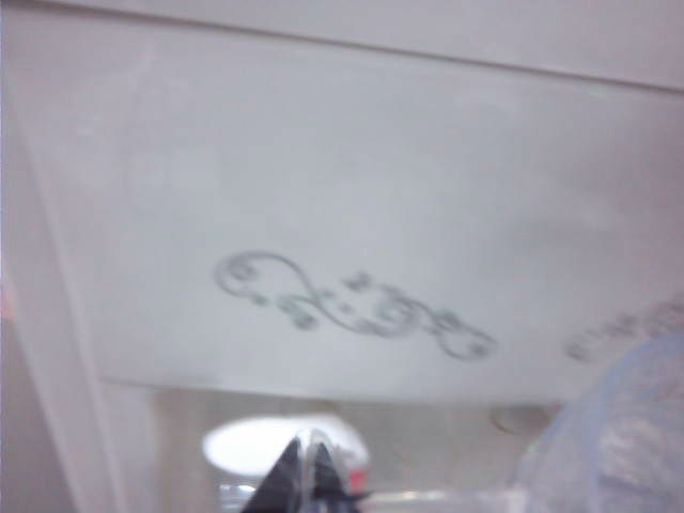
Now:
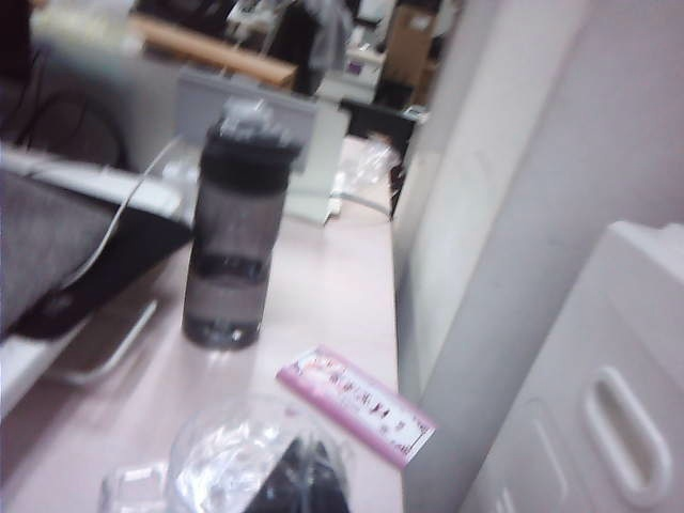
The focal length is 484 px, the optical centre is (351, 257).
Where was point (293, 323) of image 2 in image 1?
out of view
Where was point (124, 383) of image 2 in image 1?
out of view
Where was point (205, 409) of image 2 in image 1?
out of view
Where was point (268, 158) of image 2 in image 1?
out of view
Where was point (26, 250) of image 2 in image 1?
out of view
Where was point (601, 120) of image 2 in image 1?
out of view
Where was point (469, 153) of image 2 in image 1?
out of view
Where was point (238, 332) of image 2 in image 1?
out of view
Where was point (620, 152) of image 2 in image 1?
out of view
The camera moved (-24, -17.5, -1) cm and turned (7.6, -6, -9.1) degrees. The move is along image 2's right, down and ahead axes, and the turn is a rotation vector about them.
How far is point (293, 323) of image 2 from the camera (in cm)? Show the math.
Same point in image 1: out of view, so can't triangulate
Depth ≈ 46.8 cm
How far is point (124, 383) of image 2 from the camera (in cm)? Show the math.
Same point in image 1: out of view, so can't triangulate
Depth ≈ 36.2 cm
